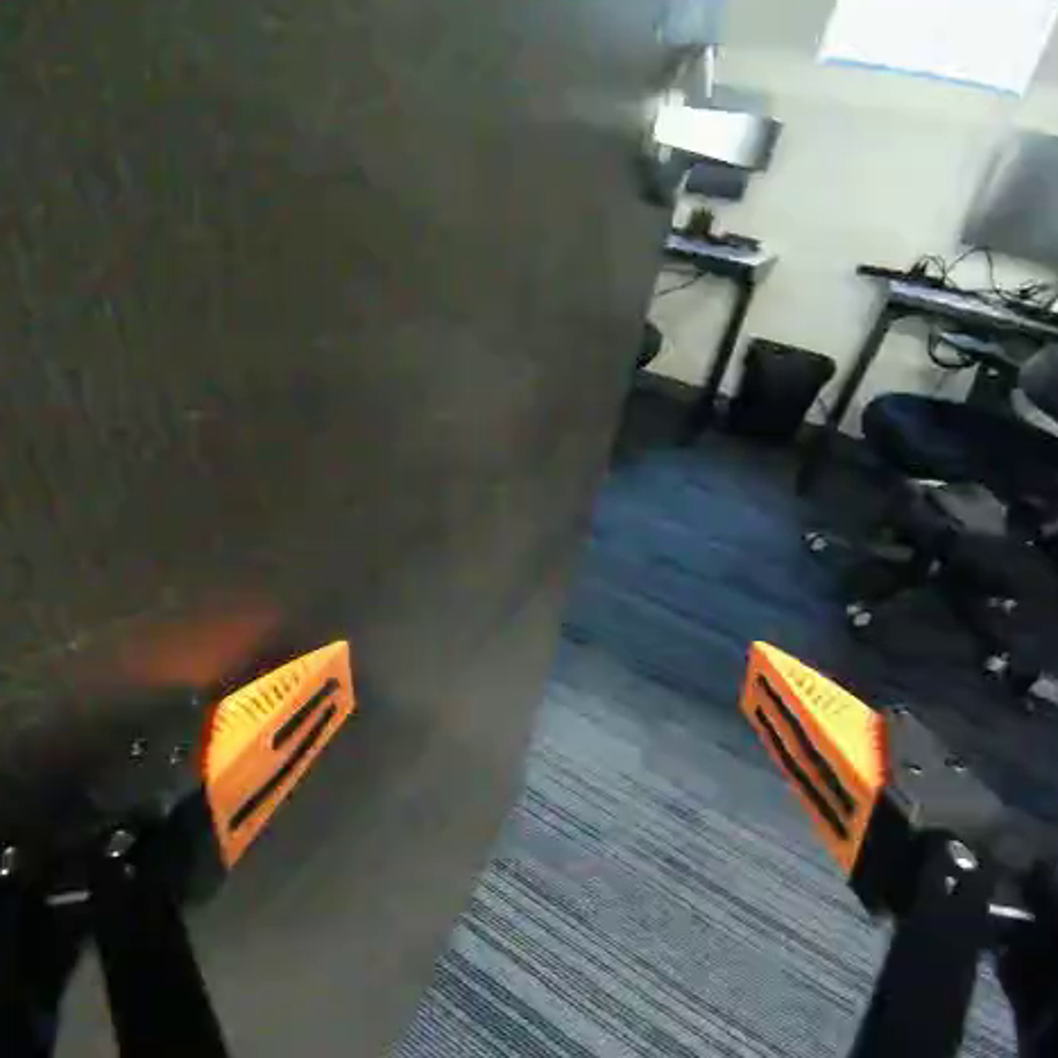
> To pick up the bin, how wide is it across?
1.1ft, roughly.
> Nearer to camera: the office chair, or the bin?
Closer: the office chair
